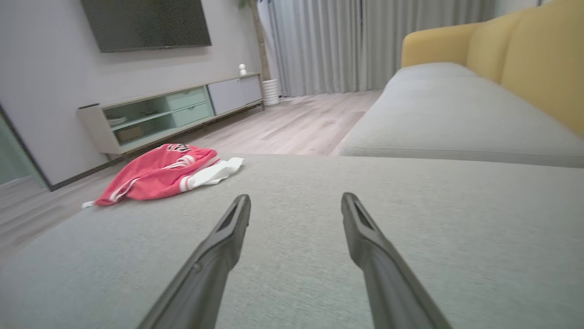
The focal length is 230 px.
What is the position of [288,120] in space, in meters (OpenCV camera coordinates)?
(-0.040, -0.671, 2.428)

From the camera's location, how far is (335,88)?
3.674m

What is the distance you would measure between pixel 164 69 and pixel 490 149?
2.690 m

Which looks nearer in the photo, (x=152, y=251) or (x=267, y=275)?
(x=267, y=275)

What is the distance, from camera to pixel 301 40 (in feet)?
11.651

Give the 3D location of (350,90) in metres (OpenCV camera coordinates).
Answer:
(0.926, -1.483, 3.584)

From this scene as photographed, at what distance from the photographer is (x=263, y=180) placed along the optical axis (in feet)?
1.313

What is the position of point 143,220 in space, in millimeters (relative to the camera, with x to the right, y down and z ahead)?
(-238, 59, 356)

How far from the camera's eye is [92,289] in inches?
10.26

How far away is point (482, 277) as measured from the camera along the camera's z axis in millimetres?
182

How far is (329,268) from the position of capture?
21.7 cm

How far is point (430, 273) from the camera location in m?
0.194

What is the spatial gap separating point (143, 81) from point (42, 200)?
4.212 feet

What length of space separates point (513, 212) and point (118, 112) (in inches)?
96.42

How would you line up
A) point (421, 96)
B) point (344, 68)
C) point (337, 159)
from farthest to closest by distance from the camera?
point (344, 68) → point (421, 96) → point (337, 159)

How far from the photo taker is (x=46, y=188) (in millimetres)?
1646

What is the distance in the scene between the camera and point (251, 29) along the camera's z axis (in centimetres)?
325.5

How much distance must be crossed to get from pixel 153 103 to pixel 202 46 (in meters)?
0.970

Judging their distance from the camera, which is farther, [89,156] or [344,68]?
[344,68]

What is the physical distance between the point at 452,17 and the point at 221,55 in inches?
114.47

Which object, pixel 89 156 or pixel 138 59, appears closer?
pixel 89 156

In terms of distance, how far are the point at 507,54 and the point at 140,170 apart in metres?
1.721

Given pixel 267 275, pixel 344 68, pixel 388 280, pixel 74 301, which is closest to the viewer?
pixel 388 280
